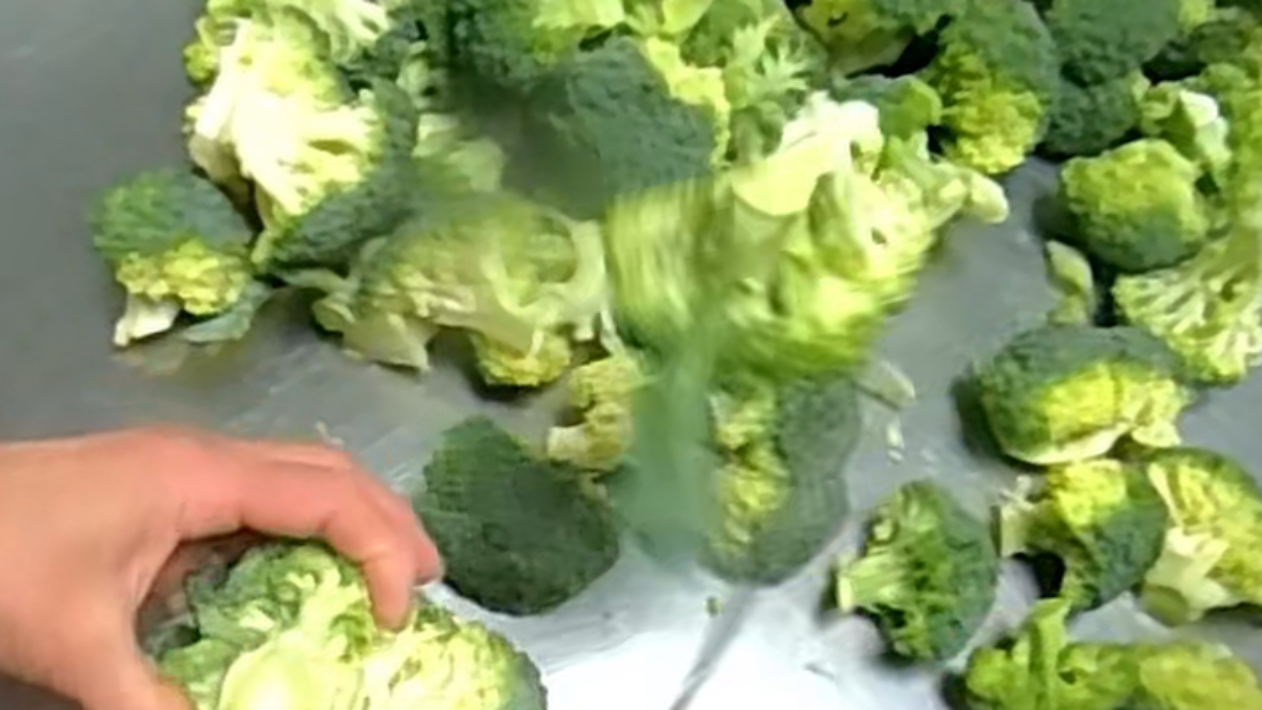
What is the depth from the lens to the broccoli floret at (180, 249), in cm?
48.6
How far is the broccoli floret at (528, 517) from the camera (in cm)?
46.1
